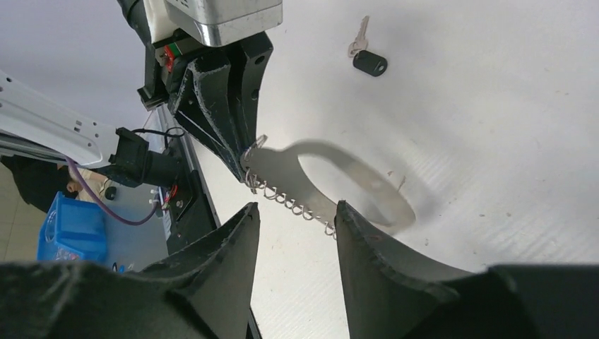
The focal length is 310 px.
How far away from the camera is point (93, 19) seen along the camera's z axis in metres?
0.62

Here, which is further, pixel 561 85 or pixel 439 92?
pixel 439 92

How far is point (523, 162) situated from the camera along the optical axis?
0.715ft

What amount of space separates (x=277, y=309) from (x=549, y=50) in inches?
13.52

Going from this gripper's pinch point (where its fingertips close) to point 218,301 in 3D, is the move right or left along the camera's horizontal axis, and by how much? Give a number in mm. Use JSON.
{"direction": "left", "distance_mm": 19}

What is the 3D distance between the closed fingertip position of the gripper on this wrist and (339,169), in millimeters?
189

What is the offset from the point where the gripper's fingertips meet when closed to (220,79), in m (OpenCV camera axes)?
(-0.046, -0.073, 0.033)

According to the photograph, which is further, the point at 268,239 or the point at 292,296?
the point at 268,239

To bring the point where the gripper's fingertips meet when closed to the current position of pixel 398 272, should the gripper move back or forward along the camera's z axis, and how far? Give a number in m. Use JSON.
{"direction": "back", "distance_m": 0.081}

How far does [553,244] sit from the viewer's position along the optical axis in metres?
0.20

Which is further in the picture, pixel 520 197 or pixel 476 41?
pixel 476 41

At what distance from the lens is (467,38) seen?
0.884 ft

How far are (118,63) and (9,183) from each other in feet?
8.88

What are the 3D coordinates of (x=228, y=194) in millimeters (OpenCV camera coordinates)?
(-109, 34, 468)

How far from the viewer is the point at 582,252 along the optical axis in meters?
0.18

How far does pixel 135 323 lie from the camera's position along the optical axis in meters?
0.04

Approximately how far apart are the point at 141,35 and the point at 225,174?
31.7cm

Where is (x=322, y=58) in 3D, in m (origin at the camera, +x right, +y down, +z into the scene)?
(0.030, -0.148, 0.397)

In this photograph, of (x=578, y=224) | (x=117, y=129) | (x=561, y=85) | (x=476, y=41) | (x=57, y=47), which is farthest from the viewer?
(x=57, y=47)

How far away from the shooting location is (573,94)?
0.683ft

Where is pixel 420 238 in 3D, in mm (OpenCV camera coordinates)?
(101, 55, 254)

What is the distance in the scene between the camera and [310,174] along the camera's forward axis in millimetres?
359

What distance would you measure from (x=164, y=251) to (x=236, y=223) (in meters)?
0.52

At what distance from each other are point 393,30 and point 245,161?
0.727 ft

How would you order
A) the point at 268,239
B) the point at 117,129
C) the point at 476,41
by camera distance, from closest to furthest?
the point at 476,41, the point at 268,239, the point at 117,129

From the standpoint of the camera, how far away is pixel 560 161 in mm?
204

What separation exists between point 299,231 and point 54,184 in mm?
2827
